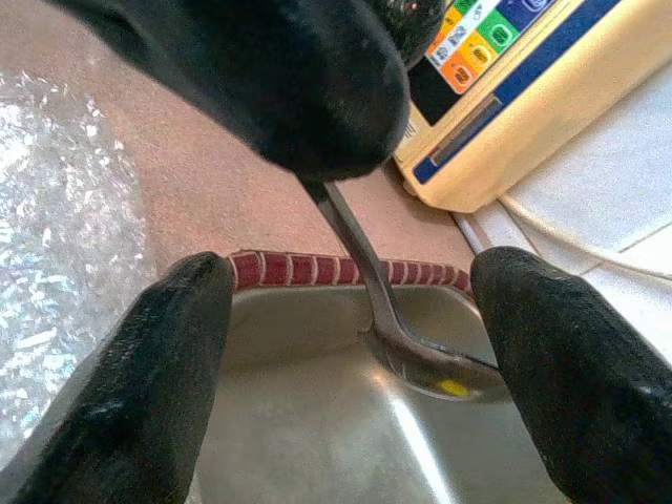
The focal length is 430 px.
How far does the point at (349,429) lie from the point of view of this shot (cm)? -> Somewhere near 37.2 cm.
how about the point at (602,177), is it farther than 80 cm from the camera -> No.
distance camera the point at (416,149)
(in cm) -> I'd estimate 36.3 cm.
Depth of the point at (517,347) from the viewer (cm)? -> Depth: 8.2 cm.
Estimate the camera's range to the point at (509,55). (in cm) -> About 31.0 cm from the camera.
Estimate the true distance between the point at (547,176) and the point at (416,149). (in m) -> Estimated: 0.175 m.
